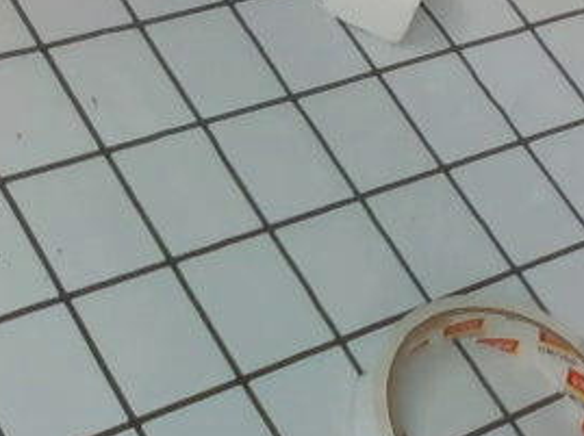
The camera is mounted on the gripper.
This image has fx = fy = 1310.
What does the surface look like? It is a pale surface marked with a grid of dark lines, like tiles.
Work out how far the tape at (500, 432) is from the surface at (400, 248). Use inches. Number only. 3.0
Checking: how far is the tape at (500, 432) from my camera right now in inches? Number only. 17.5
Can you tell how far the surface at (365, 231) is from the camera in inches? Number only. 18.8
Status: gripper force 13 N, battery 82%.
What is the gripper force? The gripper force is 13 N.
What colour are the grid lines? The grid lines are dark grey or brown.
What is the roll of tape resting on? the gridded surface
